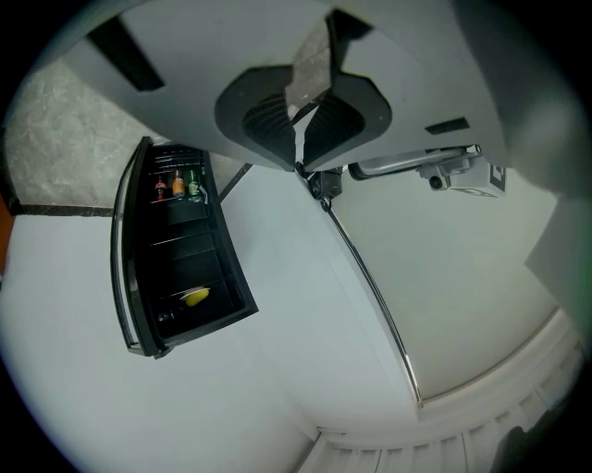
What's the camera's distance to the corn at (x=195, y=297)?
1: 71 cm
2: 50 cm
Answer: 2
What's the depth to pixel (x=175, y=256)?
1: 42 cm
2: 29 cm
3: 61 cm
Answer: 3
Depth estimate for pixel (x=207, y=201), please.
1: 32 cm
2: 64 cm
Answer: 2
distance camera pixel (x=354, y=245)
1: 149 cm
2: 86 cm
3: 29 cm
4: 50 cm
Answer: 2
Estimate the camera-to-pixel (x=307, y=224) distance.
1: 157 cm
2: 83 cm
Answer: 2
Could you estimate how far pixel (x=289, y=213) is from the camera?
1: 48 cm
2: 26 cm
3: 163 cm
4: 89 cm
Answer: 4
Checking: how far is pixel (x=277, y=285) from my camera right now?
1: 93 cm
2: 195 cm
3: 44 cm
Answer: 1
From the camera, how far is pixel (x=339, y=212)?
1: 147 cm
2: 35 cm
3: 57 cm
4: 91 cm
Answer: 4
